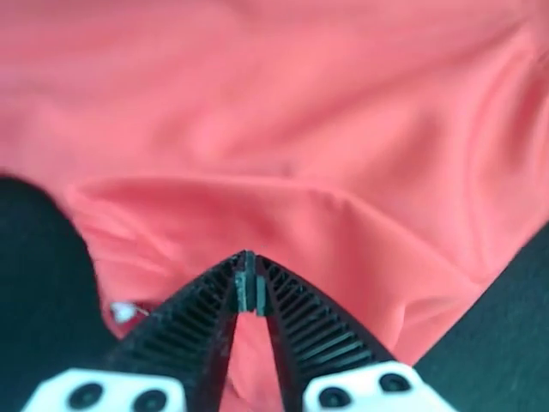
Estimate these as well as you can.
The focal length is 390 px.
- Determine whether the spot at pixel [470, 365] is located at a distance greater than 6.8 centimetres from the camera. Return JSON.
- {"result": true}
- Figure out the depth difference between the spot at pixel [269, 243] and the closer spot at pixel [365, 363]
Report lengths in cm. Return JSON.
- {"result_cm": 5.5}
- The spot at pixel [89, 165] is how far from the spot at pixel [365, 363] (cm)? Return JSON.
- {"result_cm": 10.3}
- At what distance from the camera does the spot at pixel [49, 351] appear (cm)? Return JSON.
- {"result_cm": 15.6}
